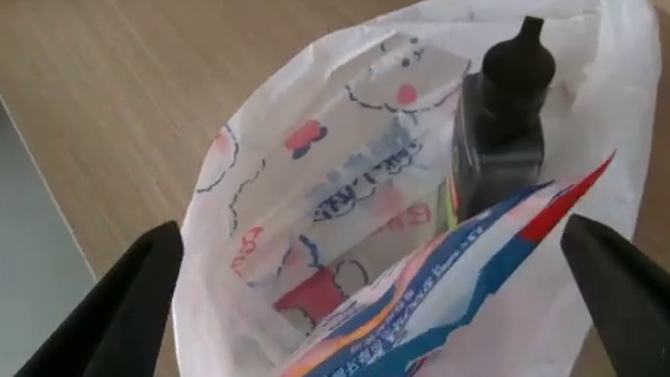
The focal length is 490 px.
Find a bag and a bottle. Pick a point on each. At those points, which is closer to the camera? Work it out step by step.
Bag: at (274, 187), depth ≈ 31.6 cm
Bottle: at (503, 115), depth ≈ 22.0 cm
Compare the depths: 22.0 < 31.6
Closer to the camera: bottle
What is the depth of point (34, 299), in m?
1.120
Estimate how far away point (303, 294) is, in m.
0.316
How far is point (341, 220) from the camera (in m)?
0.332
